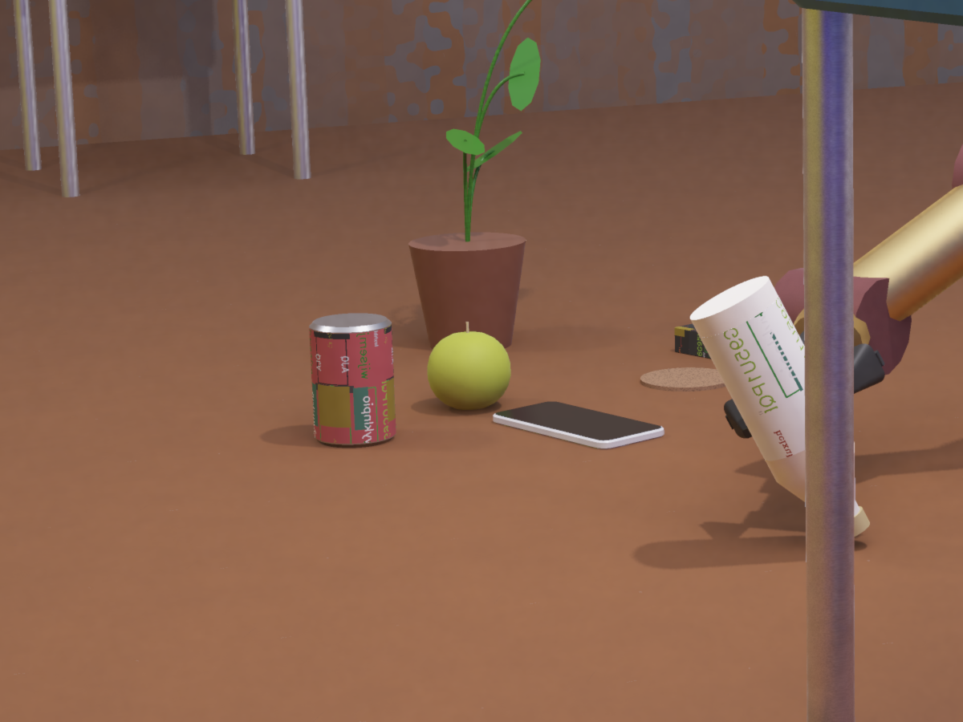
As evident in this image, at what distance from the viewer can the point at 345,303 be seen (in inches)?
114.34

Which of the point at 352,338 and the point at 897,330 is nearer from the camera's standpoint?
the point at 897,330

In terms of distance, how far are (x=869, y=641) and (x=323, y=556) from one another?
448 millimetres

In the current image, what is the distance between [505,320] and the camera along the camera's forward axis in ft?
8.53

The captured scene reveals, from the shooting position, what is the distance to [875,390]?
7.738 feet

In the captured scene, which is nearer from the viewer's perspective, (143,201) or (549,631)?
(549,631)

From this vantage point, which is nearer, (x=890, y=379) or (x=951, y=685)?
(x=951, y=685)

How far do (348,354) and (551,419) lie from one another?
202mm

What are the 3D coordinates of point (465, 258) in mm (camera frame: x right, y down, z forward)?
(-16, -106, 2557)

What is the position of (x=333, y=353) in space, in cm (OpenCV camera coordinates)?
(-13.1, -0.7, 218.3)

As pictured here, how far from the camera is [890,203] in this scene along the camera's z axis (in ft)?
11.61

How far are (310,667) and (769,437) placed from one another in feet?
1.32

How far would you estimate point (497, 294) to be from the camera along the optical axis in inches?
101.62

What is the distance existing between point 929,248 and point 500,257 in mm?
665

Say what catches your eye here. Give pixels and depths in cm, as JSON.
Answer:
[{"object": "bottle", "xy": [763, 375], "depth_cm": 179.2}, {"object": "can", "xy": [352, 380], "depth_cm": 218.6}]

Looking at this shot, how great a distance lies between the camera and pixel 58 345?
8.905 ft

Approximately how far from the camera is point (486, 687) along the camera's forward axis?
61.56 inches

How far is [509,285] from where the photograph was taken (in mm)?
2590
